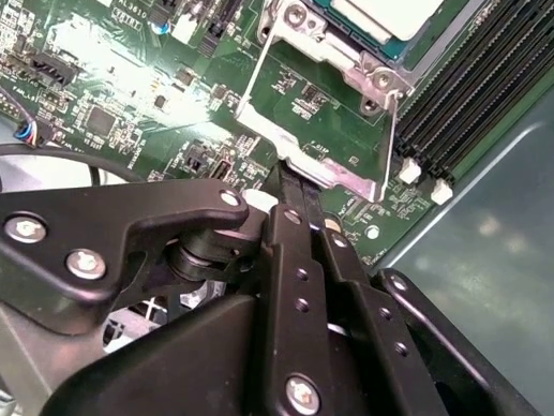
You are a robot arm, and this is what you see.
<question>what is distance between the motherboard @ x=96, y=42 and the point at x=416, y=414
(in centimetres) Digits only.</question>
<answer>18.0</answer>
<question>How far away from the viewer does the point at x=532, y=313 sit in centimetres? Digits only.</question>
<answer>15.5</answer>
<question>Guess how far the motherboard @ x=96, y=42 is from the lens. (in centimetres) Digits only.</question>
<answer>17.7</answer>
